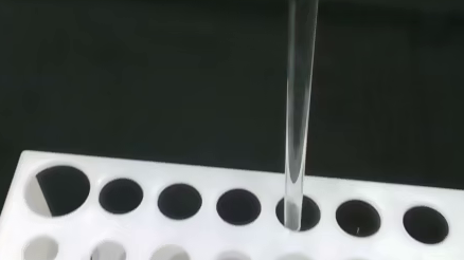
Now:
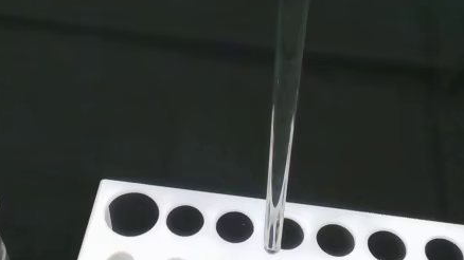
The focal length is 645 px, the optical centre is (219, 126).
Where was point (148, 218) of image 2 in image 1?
[79, 193]
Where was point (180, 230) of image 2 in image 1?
[115, 207]
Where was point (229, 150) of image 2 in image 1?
[187, 110]
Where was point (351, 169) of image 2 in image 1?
[324, 126]
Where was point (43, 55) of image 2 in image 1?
out of view
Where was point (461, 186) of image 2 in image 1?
[448, 141]
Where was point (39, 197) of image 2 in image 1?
out of view
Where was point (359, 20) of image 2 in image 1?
out of view
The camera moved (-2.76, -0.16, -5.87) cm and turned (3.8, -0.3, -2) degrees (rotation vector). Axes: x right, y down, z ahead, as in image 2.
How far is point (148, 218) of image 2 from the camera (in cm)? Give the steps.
Match in image 1: (79, 193)
Lens distortion: small
Corrected for the turn = (79, 193) rotated by (-3.8, 0.3, 2) degrees = (78, 232)
Shift in x = 78 - 148 = -70 px
Pixels from centre = 78 - 219 = -141 px
Depth = (focal length × move right - pixels from centre × move ahead) / shift = (645 × (-2.76) - (-141) × (-5.87)) / (-70) = (-1780.2 - 827.67) / (-70) = -2607.87 / (-70) = 37.3 cm
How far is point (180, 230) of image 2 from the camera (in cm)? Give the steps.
Match in image 1: (115, 207)
Lens distortion: small
Corrected for the turn = (115, 207) rotated by (-3.8, 0.3, 2) degrees = (114, 247)
Shift in x = 114 - 180 = -66 px
Pixels from centre = 114 - 219 = -105 px
Depth = (focal length × move right - pixels from centre × move ahead) / shift = (645 × (-2.76) - (-105) × (-5.87)) / (-66) = (-1780.2 - 616.35) / (-66) = -2396.55 / (-66) = 36.3 cm
